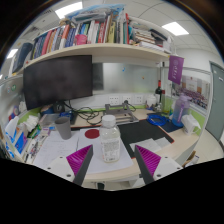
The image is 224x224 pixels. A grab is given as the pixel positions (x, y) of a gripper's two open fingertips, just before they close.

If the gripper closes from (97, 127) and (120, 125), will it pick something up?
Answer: Yes

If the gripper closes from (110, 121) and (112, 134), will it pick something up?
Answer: Yes

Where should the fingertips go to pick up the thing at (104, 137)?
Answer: [[97, 129], [120, 125]]

